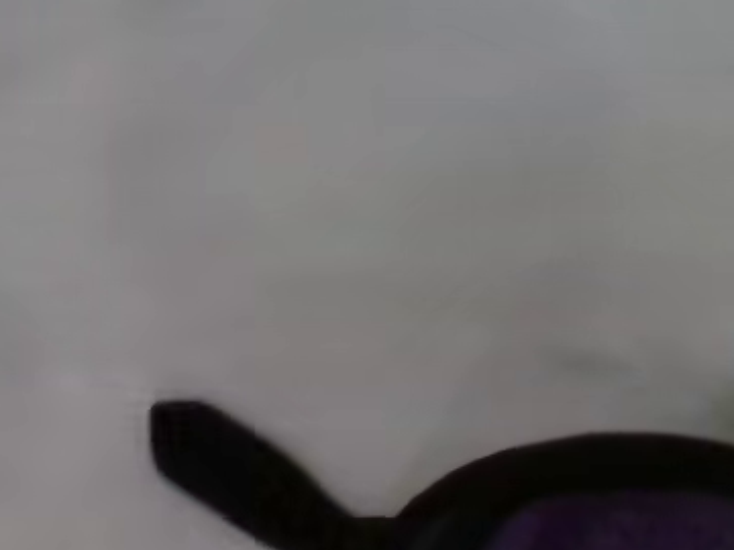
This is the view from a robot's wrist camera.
Operator: I want to know how far the table near (418, 41) is from pixel (408, 253). Report lengths in m.
Robot: 0.056 meters
Operator: Work out how far the table near (418, 41) is from the camera's viewpoint. Report lengths in m.
Robot: 0.317 meters
Operator: How far away from the viewer does pixel (732, 265) sit? Report lengths in m.
Robot: 0.307 meters
Operator: distance from camera to pixel (123, 178)? Report lengths in m.
Robot: 0.318 meters
Operator: How far away from the viewer does pixel (694, 278) sit? Report lengths in m.
Robot: 0.307 meters
Operator: Along the viewing direction, how far away is pixel (494, 204)? Report lengths in m.
Robot: 0.307 meters
Operator: Please tell me the depth of pixel (408, 253) as seen from the camera. Report lengths in m.
Robot: 0.307 meters
